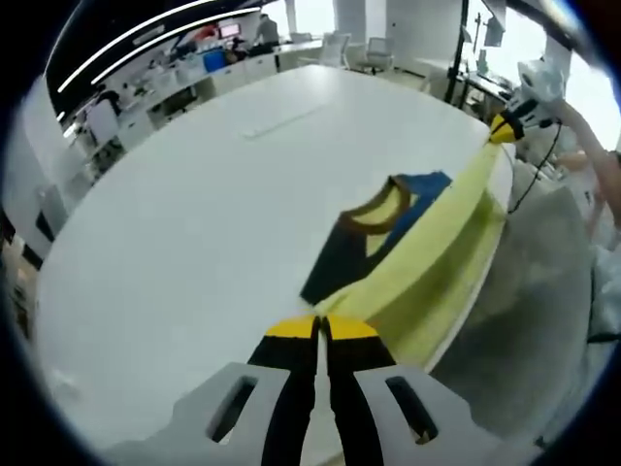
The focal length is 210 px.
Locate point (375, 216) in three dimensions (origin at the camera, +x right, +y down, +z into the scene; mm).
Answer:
(85, -18, 306)

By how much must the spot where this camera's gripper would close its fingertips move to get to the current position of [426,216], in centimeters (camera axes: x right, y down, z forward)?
(10.6, -6.2, 5.5)

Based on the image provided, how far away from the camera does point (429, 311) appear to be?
219mm

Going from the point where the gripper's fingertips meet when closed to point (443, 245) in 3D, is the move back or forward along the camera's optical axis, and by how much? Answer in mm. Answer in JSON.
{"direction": "forward", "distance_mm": 38}

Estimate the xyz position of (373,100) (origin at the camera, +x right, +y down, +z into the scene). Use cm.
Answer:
(18.3, -43.2, 58.2)

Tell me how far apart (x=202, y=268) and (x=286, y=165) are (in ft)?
0.808

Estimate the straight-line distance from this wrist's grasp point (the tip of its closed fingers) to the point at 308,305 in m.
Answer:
0.122

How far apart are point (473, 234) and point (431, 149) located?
23.7 cm

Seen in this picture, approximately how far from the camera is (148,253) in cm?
29.0

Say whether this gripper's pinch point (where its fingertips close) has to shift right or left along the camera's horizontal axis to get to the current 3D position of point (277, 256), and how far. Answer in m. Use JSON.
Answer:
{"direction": "left", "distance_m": 0.055}

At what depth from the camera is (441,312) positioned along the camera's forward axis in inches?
8.49

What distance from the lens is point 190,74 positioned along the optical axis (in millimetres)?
1391

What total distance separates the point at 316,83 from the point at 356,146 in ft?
1.784

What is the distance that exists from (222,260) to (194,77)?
235.8cm

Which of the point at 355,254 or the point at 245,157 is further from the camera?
the point at 245,157

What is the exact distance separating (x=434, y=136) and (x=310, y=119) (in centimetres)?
33.9

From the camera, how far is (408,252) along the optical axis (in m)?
0.158

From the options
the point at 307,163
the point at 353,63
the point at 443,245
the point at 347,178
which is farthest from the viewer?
the point at 353,63

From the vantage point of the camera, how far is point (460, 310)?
21.3cm

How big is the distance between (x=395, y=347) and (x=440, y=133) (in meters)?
0.537

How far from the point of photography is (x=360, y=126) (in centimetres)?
46.8

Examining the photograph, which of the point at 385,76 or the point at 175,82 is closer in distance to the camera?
the point at 175,82

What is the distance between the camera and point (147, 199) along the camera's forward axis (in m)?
0.379

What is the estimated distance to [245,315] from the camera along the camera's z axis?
9.15 inches

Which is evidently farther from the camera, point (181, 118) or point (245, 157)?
point (181, 118)

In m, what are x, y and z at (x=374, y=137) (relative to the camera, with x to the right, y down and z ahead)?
(0.129, -0.213, 0.437)

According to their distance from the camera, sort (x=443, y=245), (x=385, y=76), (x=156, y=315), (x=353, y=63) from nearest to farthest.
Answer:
(x=443, y=245)
(x=156, y=315)
(x=353, y=63)
(x=385, y=76)
